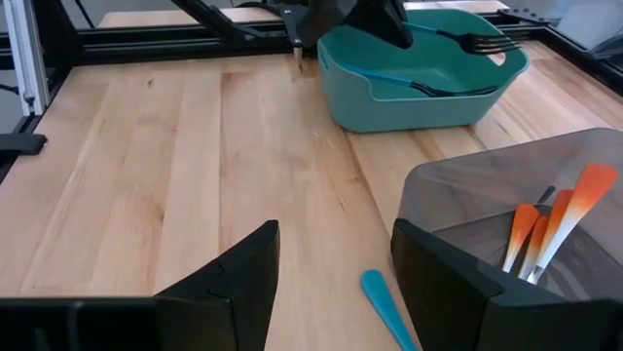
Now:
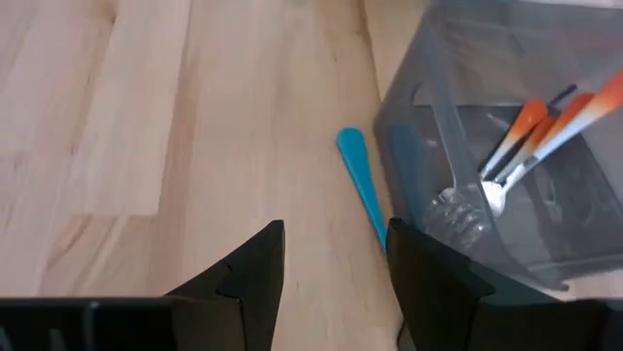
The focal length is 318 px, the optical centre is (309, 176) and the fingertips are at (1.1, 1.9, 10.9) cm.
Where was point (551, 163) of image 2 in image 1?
[562, 256]
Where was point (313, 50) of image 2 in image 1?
[323, 204]
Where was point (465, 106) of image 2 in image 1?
[463, 224]
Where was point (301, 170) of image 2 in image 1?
[335, 319]
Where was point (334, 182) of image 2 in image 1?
[366, 326]
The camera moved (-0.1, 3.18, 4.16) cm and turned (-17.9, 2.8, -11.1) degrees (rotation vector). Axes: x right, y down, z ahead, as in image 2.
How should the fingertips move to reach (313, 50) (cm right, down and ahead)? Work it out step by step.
Match in image 1: (323, 204)
Lens distortion: small
Without the rotation = (323, 204) rotated by (17.9, -2.8, 11.1) degrees = (312, 105)
Shift in y = 105 − 50 = 55 px
Pixels from centre = 105 − 176 = -71 px
Depth = (focal length × move down − pixels from centre × move ahead) ÷ shift = (318 × 3.18 − (-71) × 4.16) ÷ 55 = (1011.24 − (-295.36)) ÷ 55 = 1306.6 ÷ 55 = 23.8 cm
Right of the camera = (x − centre x) × depth ÷ focal length = (313 − 309) × 23.8 ÷ 318 = 0.3 cm
Down from the camera = (y − centre y) × depth ÷ focal length = (50 − 176) × 23.8 ÷ 318 = -9.4 cm
From the fingertips = (right, down, depth) − fingertips = (0.3, -9.4, 23.8) − (1.1, 1.9, 10.9) = (-0.8, -11.3, 12.9) cm
Between the fingers? no
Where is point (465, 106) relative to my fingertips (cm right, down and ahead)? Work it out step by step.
Match in image 1: (463, 224)
Lens distortion: small
Without the rotation = (463, 224) rotated by (17.9, -2.8, 11.1) degrees = (440, 151)
Shift in y = 151 − 106 = 45 px
Pixels from centre = 151 − 176 = -25 px
Depth = (focal length × move down − pixels from centre × move ahead) ÷ shift = (318 × 3.18 − (-25) × 4.16) ÷ 45 = (1011.24 − (-104)) ÷ 45 = 1115.24 ÷ 45 = 24.8 cm
Right of the camera = (x − centre x) × depth ÷ focal length = (465 − 309) × 24.8 ÷ 318 = 12.2 cm
Down from the camera = (y − centre y) × depth ÷ focal length = (106 − 176) × 24.8 ÷ 318 = -5.5 cm
From the fingertips = (right, down, depth) − fingertips = (12.2, -5.5, 24.8) − (1.1, 1.9, 10.9) = (11.1, -7.4, 13.9) cm
Between the fingers? no
